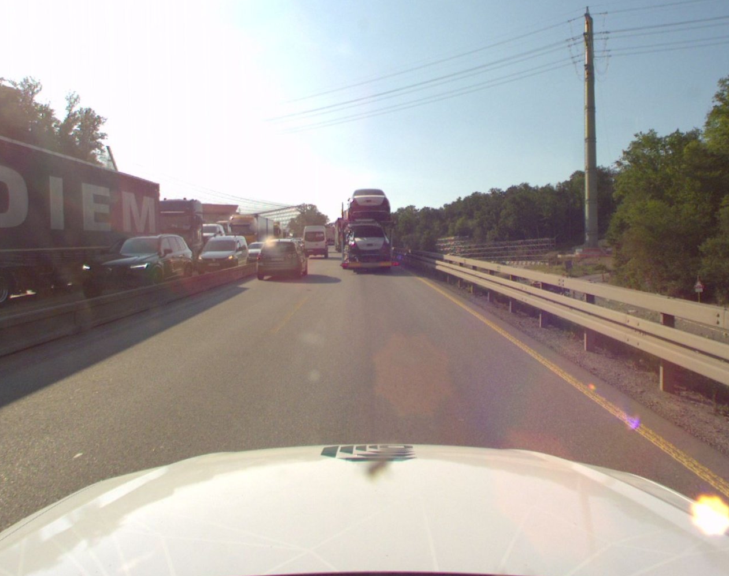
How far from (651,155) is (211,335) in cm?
8345

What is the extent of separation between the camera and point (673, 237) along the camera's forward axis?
6165 cm

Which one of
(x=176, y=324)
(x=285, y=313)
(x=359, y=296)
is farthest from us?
(x=359, y=296)

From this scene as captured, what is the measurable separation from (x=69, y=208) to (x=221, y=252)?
31.8 ft

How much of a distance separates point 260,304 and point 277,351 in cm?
562

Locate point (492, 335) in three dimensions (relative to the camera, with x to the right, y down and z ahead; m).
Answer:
(1.92, 0.68, 8.59)

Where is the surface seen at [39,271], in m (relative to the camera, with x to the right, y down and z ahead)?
(-10.33, -0.53, 17.74)

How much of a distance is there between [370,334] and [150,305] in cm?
634

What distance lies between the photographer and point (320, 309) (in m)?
11.8

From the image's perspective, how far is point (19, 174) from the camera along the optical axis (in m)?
13.9

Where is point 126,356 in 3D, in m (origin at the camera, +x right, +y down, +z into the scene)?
(-3.11, 0.87, 7.42)

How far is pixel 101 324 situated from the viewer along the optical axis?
406 inches

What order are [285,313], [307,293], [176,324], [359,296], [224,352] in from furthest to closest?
[307,293] > [359,296] > [285,313] > [176,324] > [224,352]

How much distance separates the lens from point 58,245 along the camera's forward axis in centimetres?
1585

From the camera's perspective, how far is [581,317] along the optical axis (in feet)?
23.8

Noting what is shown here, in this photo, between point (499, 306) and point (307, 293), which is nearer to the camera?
point (499, 306)

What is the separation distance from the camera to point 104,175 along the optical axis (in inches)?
742

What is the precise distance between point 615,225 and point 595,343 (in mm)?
75034

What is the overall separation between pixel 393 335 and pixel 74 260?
41.1ft

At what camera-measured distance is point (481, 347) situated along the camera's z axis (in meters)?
7.66

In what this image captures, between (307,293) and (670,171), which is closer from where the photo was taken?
(307,293)

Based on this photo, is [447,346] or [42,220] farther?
[42,220]

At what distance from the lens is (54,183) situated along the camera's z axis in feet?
50.9
